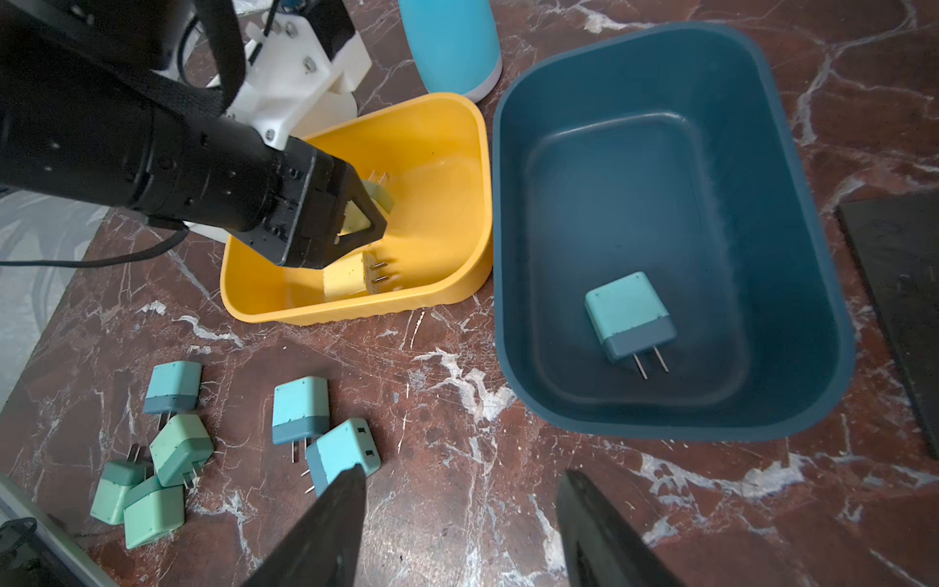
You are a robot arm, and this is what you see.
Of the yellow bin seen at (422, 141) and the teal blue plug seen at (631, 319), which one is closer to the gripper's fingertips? the teal blue plug
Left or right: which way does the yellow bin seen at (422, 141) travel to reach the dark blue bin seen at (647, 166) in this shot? right
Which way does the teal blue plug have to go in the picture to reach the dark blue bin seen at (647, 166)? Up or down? up
